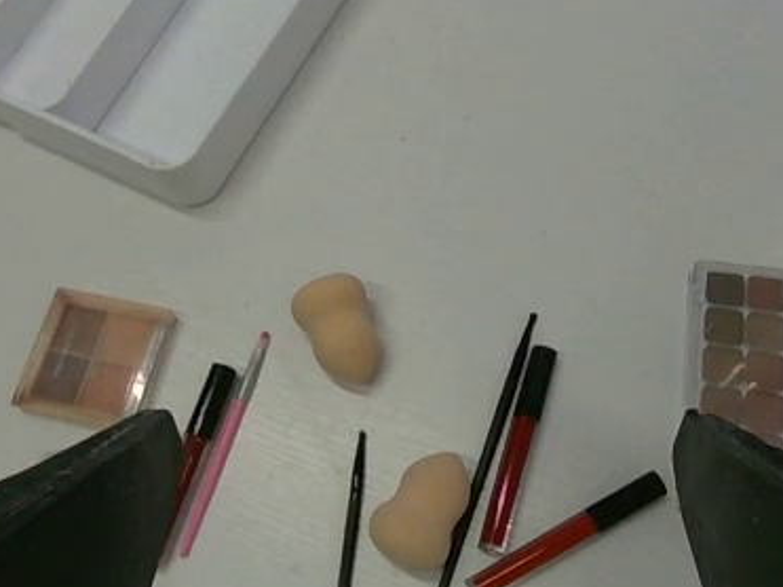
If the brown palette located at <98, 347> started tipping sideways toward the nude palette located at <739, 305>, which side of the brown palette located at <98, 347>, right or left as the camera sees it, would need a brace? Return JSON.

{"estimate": "right"}

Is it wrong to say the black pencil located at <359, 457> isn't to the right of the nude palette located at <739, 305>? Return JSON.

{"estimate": "no"}

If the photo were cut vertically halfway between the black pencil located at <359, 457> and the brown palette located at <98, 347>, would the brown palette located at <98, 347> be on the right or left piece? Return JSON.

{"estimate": "left"}

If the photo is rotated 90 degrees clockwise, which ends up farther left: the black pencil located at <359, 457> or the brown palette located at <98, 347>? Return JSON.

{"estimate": "the black pencil"}

